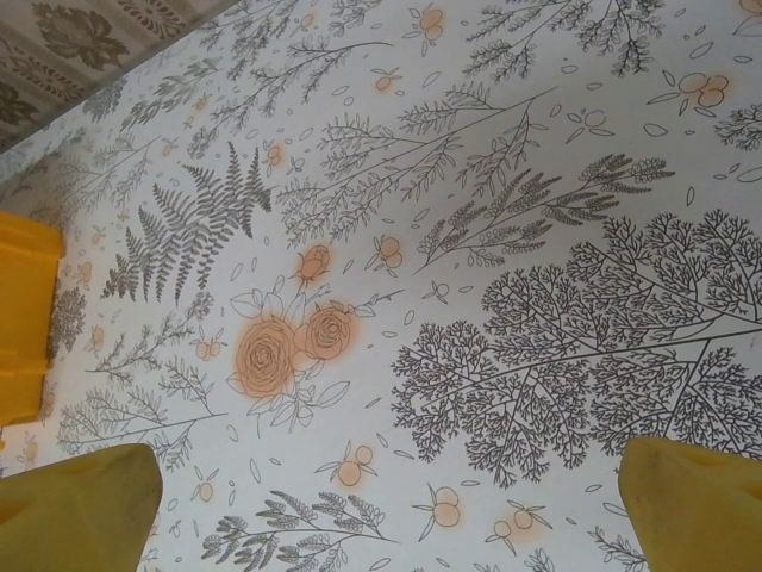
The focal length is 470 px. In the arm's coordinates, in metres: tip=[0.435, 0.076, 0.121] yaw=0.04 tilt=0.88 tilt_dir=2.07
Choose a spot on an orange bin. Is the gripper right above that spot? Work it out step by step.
Orange bin: pixel (30, 244)
Spot straight below the gripper: (512, 450)
Error right in the picture ≈ -0.336 m
Error up in the picture ≈ 0.147 m
Picture right, in the arm's axes = (cos(yaw), sin(yaw)) = (cos(0.04), sin(0.04)) = (0.999, 0.040)
Picture up, in the arm's axes = (-sin(yaw), cos(yaw)) = (-0.040, 0.999)
Move = error right × picture right + error up × picture up = -0.336 × (0.999, 0.040) + 0.147 × (-0.040, 0.999) = (-0.342, 0.133) m
New position = tip + move = (0.435, 0.076) + (-0.342, 0.133) = (0.093, 0.209) m
Distance to move = √((-0.342)² + 0.133²) = 0.367 m
Lined up (within 0.02 m)? 0.367 ≥ 0.02, so no
